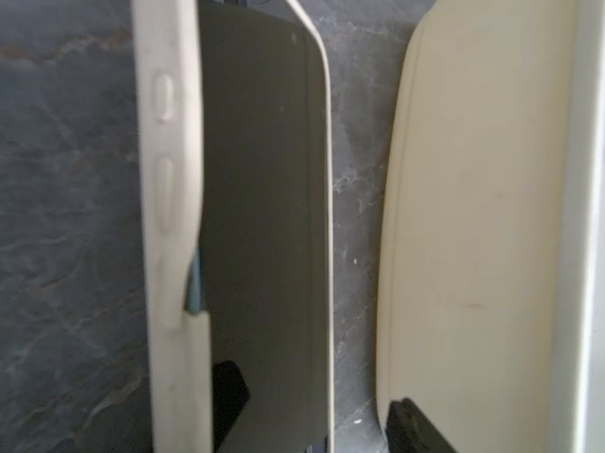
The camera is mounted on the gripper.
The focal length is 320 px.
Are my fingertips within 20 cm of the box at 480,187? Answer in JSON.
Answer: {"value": true}
